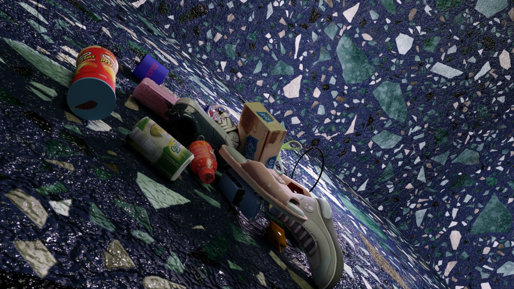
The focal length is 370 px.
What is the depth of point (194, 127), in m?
0.901
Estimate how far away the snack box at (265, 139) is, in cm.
103.9
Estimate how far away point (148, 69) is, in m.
1.132
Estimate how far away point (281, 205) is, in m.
0.824
